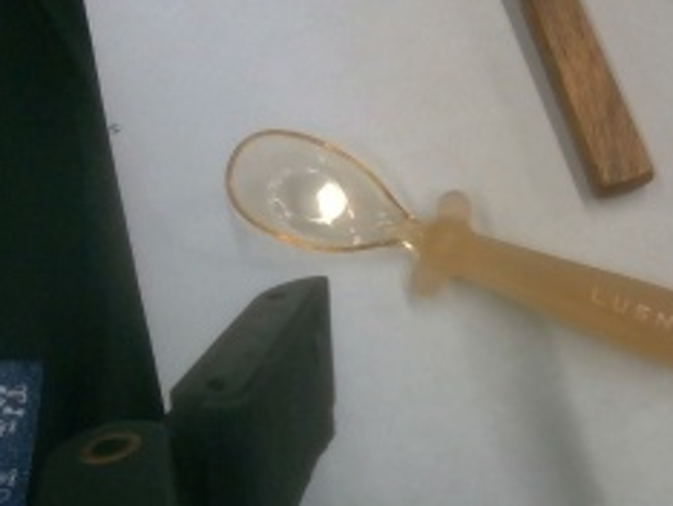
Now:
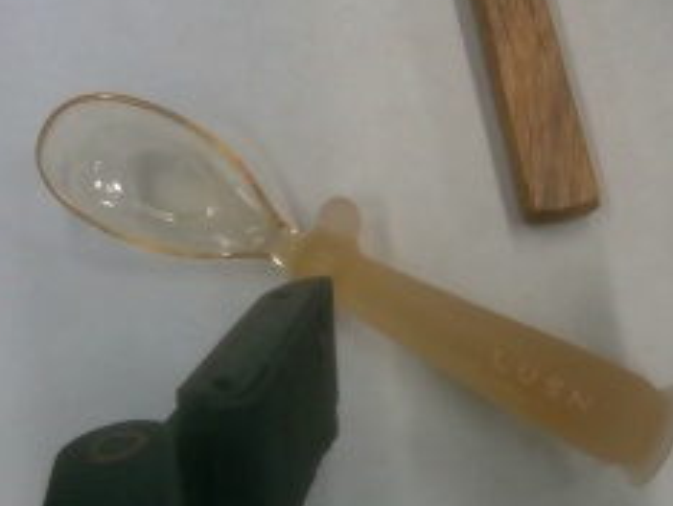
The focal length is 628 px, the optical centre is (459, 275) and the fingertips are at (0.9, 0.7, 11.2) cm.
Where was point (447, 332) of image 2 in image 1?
[552, 281]
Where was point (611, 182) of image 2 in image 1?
[659, 157]
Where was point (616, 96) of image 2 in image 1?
[652, 93]
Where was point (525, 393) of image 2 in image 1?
[620, 320]
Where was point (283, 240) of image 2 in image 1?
[410, 228]
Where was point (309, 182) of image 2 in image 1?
[422, 184]
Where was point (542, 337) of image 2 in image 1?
[625, 279]
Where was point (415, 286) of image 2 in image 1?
[521, 251]
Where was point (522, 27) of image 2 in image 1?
[576, 48]
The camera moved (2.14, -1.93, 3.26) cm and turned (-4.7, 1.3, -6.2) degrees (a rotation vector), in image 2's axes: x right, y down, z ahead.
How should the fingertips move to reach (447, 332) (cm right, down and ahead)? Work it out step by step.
Match in image 1: (552, 281)
Lens distortion: small
Without the rotation = (552, 281) rotated by (4.7, -1.3, 6.2) degrees = (539, 239)
Parallax in y = 239 - 332 = -93 px
Pixels from centre = 239 - 275 = -36 px
Depth = (focal length × move down - pixels from centre × move ahead) / parallax = (628 × (-1.93) - (-36) × 3.26) / (-93) = (-1212.04 - (-117.36)) / (-93) = -1094.68 / (-93) = 11.8 cm
Right of the camera = (x - centre x) × depth / focal length = (447 - 459) × 11.8 / 628 = -0.2 cm
Down from the camera = (y - centre y) × depth / focal length = (332 - 275) × 11.8 / 628 = 1.1 cm
From the fingertips = (right, down, depth) - fingertips = (-0.2, 1.1, 11.8) - (0.9, 0.7, 11.2) = (-1.1, 0.4, 0.6) cm
Between the fingers? yes
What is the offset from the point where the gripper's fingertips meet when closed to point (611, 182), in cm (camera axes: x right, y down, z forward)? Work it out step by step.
Match in image 1: (659, 157)
Lens distortion: small
Without the rotation = (659, 157) rotated by (4.7, -1.3, 6.2) degrees = (661, 126)
Parallax in y = 126 - 182 = -56 px
Pixels from centre = 126 - 275 = -149 px
Depth = (focal length × move down - pixels from centre × move ahead) / parallax = (628 × (-1.93) - (-149) × 3.26) / (-56) = (-1212.04 - (-485.74)) / (-56) = -726.3 / (-56) = 13.0 cm
Right of the camera = (x - centre x) × depth / focal length = (611 - 459) × 13.0 / 628 = 3.1 cm
Down from the camera = (y - centre y) × depth / focal length = (182 - 275) × 13.0 / 628 = -1.9 cm
From the fingertips = (right, down, depth) - fingertips = (3.1, -1.9, 13.0) - (0.9, 0.7, 11.2) = (2.2, -2.6, 1.8) cm
Between the fingers? no
